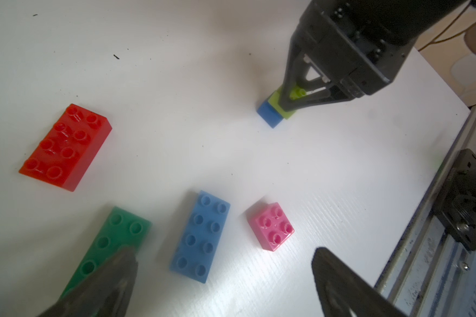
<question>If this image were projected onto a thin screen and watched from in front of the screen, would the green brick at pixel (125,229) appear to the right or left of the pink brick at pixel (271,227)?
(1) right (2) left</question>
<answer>2</answer>
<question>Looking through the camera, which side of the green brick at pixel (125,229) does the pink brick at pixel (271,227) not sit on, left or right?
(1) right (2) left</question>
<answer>2</answer>
